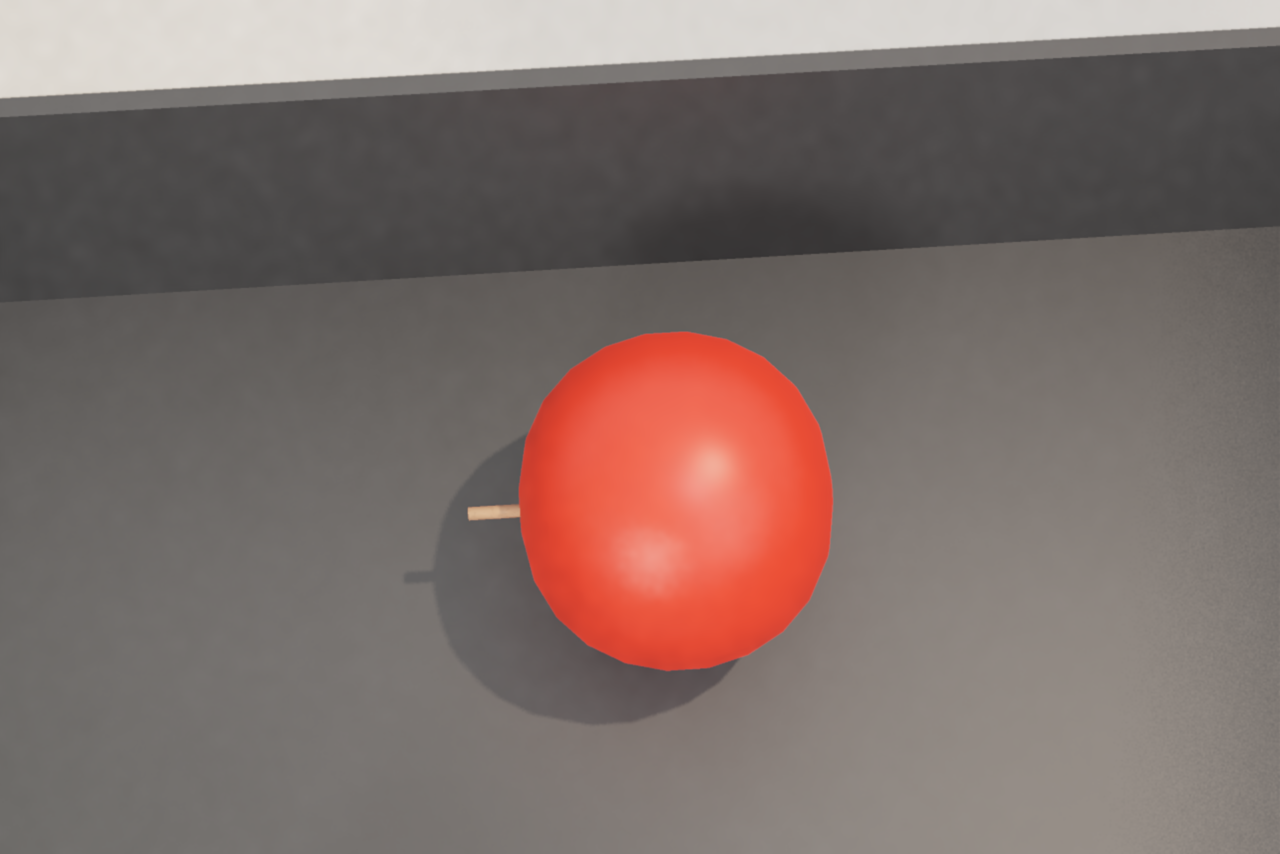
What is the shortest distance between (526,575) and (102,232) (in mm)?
116

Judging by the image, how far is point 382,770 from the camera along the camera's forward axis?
0.355m

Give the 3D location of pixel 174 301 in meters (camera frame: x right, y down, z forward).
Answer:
(-0.105, -0.028, 0.398)

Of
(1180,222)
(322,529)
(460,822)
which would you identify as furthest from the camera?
(1180,222)

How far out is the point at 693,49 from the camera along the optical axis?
1541 millimetres

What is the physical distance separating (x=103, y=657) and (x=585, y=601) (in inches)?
4.36

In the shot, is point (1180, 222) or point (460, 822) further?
point (1180, 222)

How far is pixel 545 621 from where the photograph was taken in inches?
14.50

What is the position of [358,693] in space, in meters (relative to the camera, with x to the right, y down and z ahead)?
(-0.058, 0.055, 0.362)

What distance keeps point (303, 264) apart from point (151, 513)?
64 mm

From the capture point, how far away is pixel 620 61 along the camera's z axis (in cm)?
153.6

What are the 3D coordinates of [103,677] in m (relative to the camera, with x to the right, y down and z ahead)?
(-0.111, 0.052, 0.363)

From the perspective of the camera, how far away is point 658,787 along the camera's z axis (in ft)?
1.163

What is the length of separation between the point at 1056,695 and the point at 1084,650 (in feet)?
0.039

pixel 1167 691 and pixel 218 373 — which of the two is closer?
pixel 1167 691

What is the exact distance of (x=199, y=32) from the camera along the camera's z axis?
154.6 centimetres

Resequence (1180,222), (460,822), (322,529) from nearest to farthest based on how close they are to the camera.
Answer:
(460,822) < (322,529) < (1180,222)

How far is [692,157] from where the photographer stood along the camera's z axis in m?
0.363

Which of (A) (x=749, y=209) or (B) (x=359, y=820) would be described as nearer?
(B) (x=359, y=820)

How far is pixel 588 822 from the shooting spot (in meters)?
0.351

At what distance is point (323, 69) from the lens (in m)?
1.531

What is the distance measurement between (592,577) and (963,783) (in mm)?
94

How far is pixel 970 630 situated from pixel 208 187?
18.2 cm
